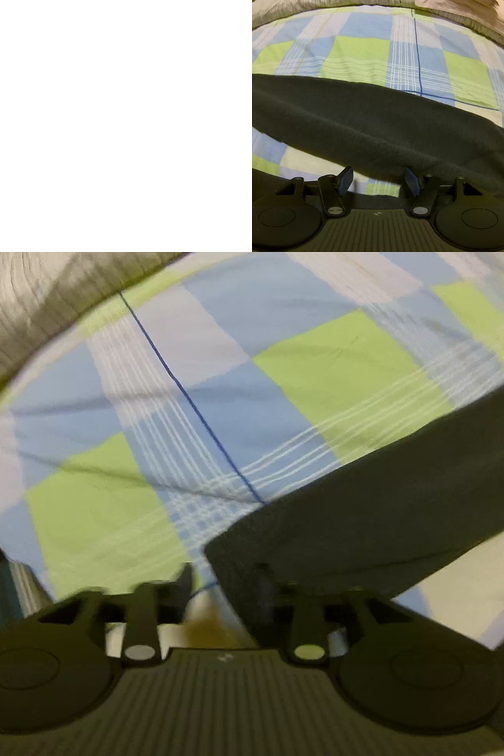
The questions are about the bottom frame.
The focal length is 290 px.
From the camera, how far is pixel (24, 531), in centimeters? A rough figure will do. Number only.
23

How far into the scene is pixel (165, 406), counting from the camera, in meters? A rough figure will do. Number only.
0.25

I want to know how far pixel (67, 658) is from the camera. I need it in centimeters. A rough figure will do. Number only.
5

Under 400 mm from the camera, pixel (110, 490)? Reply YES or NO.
YES

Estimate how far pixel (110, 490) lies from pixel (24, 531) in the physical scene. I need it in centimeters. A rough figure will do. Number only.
12

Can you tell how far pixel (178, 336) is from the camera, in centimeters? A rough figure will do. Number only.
27

